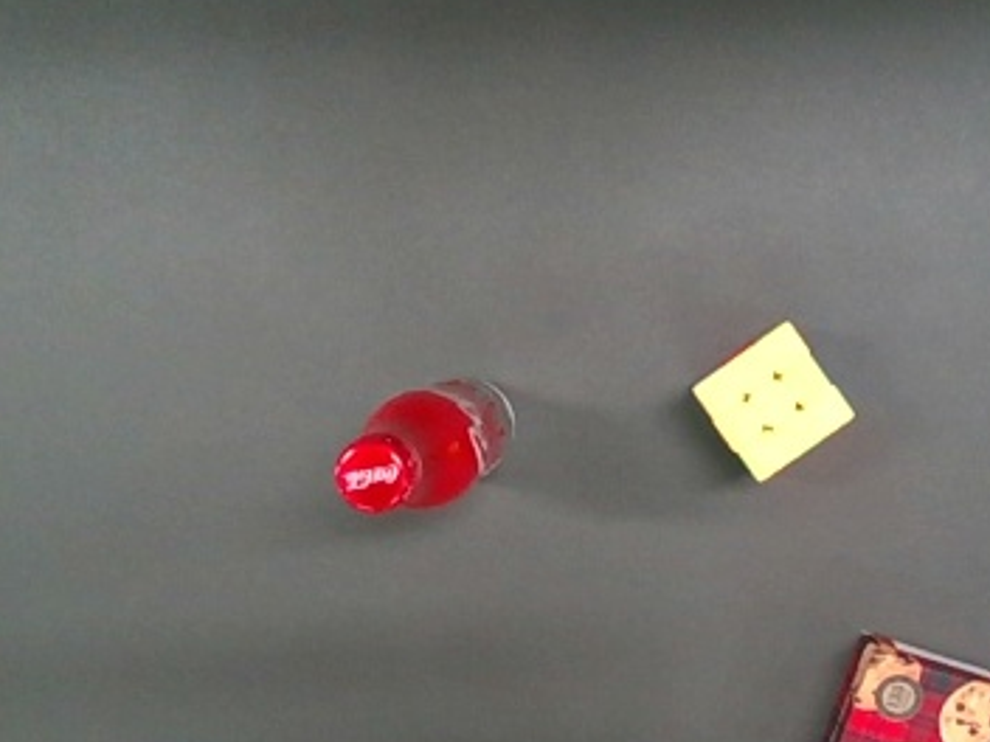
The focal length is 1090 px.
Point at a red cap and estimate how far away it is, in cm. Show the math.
Position in the image: (375, 473)
Opposite edges: (348, 502), (405, 444)
Apparent size = sqrt((405 - 348)^2 + (502 - 444)^2) = 81 px
True size: about 3.0 cm
Depth = focal length * true size / apparent size = 1090 * 3.0 / 81 = 40.4 cm
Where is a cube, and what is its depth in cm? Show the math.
Position in the image: (774, 406)
Opposite edges: (722, 437), (819, 370)
Apparent size = sqrt((819 - 722)^2 + (437 - 370)^2) = 118 px
True size: about 5.5 cm
Depth = focal length * true size / apparent size = 1090 * 5.5 / 118 = 50.8 cm
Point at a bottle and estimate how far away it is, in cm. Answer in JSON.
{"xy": [431, 439], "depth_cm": 42.7}
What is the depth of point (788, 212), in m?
0.55
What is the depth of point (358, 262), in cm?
56.3
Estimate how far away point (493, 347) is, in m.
0.57
